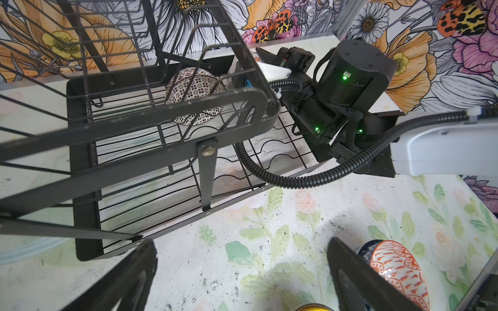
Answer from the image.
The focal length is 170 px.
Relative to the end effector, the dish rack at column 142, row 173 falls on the left.
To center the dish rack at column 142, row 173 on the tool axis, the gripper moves 5 centimeters left and 3 centimeters up.
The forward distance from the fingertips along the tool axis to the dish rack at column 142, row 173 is 2 centimeters.
